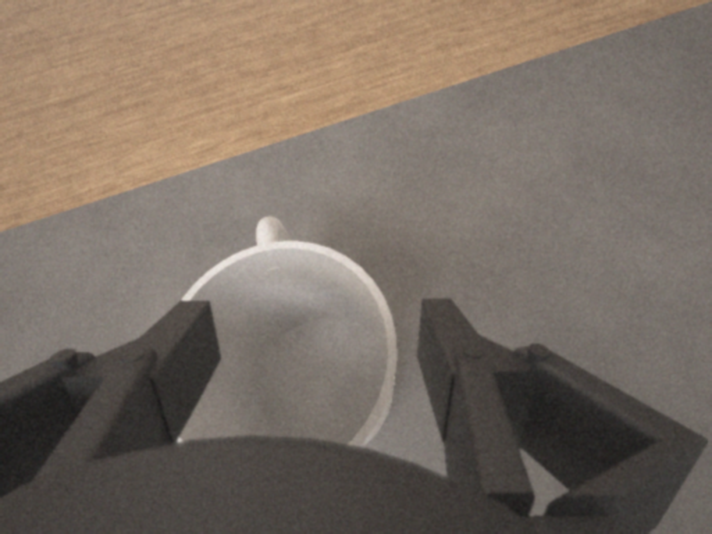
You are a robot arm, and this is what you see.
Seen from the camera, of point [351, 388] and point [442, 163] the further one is point [442, 163].
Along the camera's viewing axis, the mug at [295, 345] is 21.5cm out.
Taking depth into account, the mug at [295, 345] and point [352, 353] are 3.7cm apart.
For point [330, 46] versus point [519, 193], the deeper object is point [330, 46].
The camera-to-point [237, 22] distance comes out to 163.8cm.
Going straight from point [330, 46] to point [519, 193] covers 156.5cm.
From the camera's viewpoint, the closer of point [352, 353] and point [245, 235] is point [352, 353].
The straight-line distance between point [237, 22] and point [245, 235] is 186.7cm.
